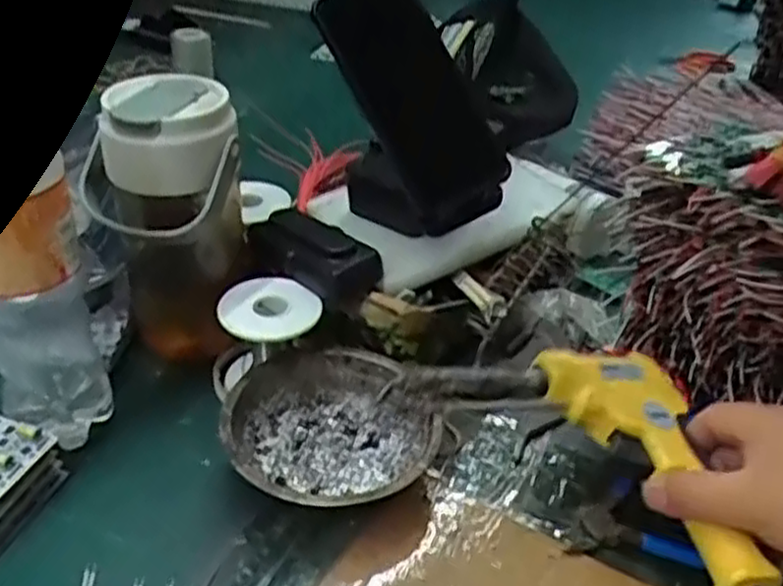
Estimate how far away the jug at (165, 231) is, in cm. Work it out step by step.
Endpoints: (153, 72), (174, 359)
True size ≈ 18.7 cm
Size in pixels = √((174 - 153)² + (359 - 72)²) = 288 px
Focal length ≈ 760 px
Distance = focal length · true size / size in pixels = 760 · 18.7 / 288 = 49.3 cm
